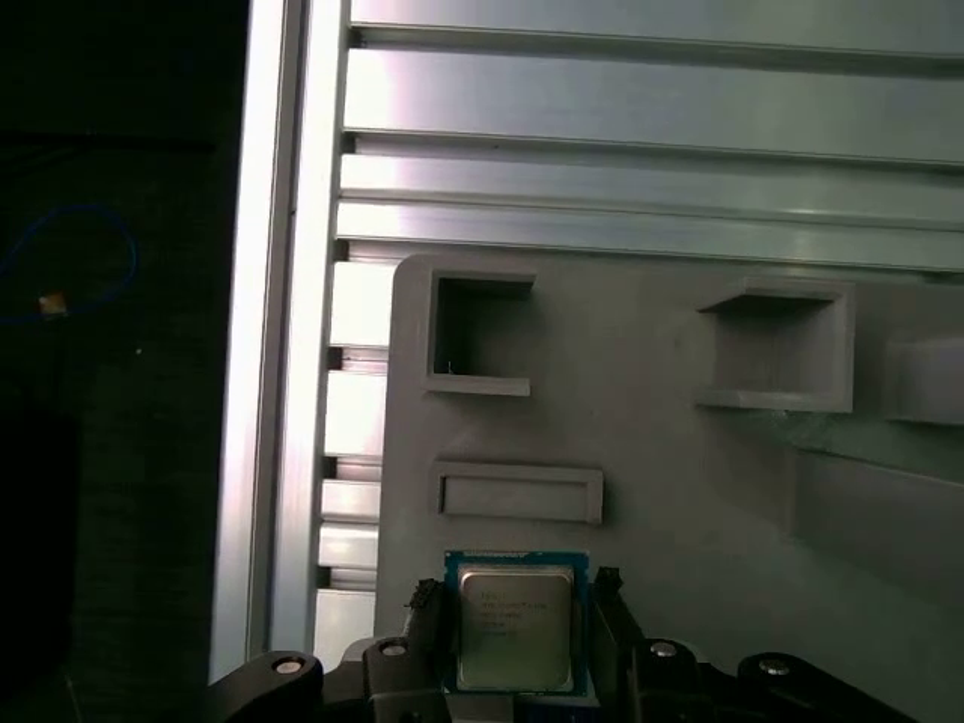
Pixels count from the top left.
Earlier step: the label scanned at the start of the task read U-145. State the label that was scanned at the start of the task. U-145
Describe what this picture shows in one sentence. A black two-fingered gripper holds a computer processor over a grey plate with raised holders, which sits on a grooved metal table beside a dark area.
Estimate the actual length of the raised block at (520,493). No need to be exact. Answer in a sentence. In real life, the raised block at (520,493) is about 6 cm long.
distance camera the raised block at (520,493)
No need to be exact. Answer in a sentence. The scene depth at the raised block at (520,493) is 20 cm.
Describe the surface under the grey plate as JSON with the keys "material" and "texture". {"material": "silvery metal", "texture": "grooved"}
